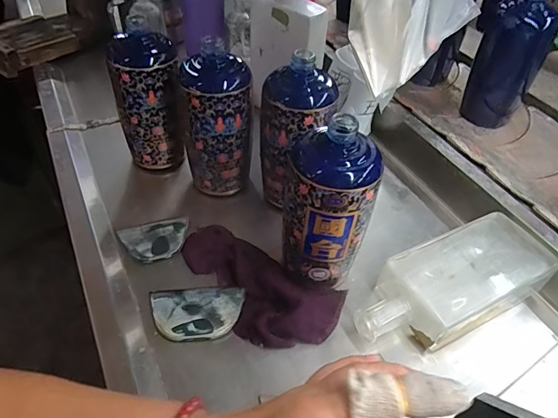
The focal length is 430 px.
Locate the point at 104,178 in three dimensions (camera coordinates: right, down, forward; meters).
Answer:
(-0.272, -0.048, 0.665)

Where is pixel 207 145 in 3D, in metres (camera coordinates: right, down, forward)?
(-0.082, -0.072, 0.487)

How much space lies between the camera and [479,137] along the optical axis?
2.044ft

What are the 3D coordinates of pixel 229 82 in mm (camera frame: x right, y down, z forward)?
(-53, -136, 457)

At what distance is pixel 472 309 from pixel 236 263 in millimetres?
239

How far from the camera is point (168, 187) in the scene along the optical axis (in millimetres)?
582

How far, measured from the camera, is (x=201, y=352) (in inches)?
16.01

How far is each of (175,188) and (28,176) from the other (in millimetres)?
953

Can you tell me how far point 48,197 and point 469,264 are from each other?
52.27 inches

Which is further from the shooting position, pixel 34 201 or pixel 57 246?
pixel 34 201

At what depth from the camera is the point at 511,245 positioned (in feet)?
1.510

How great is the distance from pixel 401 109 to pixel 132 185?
41.6cm

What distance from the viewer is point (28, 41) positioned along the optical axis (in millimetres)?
761

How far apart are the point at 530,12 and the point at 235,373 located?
555 millimetres

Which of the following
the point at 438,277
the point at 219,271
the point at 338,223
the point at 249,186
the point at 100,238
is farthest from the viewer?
the point at 100,238

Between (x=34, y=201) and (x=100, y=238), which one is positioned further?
(x=34, y=201)

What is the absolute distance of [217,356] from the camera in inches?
15.93

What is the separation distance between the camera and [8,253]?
3.999 feet

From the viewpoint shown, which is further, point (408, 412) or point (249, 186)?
point (249, 186)

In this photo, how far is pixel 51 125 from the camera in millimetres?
614

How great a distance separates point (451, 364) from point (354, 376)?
8.32 inches

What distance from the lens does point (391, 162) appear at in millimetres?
645

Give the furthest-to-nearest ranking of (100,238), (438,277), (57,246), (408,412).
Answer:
(57,246)
(100,238)
(438,277)
(408,412)
